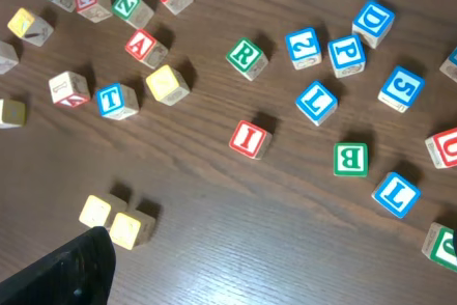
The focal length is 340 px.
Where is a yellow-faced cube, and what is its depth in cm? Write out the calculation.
Location: (168, 87)
Endpoints: (157, 71), (177, 101)
Size in pixels = √((177 − 157)² + (101 − 71)²) = 36 px
Actual size ≈ 3.9 cm
Distance from the camera = focal length × actual size / size in pixels = 340 × 3.9 / 36 = 36.8 cm
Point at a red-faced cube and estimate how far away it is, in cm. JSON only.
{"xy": [452, 148], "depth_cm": 29.6}
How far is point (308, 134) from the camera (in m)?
0.353
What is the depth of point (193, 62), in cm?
39.3
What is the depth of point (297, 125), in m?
0.357
